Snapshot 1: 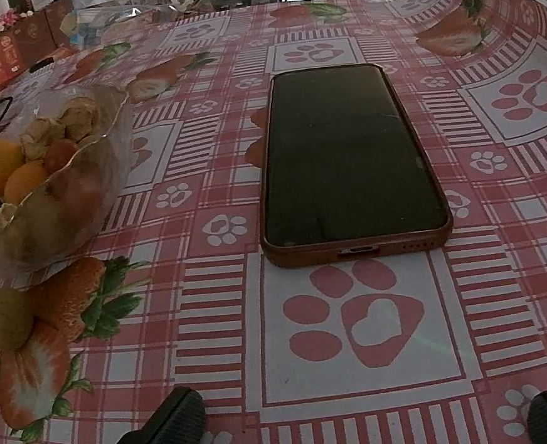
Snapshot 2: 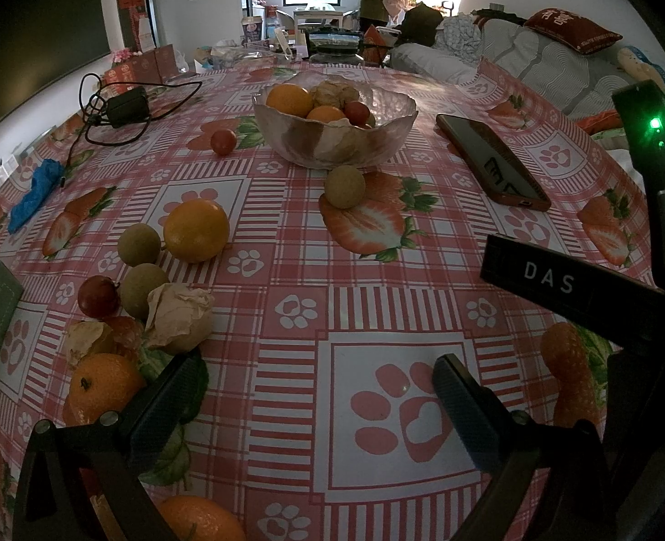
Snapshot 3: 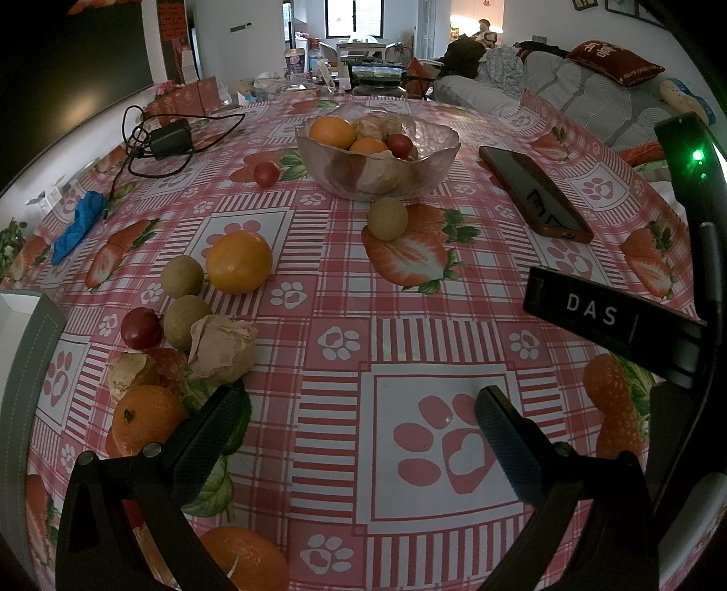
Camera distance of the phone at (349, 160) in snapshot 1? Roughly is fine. Close to 7 inches.
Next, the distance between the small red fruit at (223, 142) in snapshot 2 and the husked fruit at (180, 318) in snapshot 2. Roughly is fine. I get 6 inches.
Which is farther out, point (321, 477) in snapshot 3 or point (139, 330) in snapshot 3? That would be point (139, 330) in snapshot 3.
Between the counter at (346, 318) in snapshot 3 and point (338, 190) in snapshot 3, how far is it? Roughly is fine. Close to 4 inches.
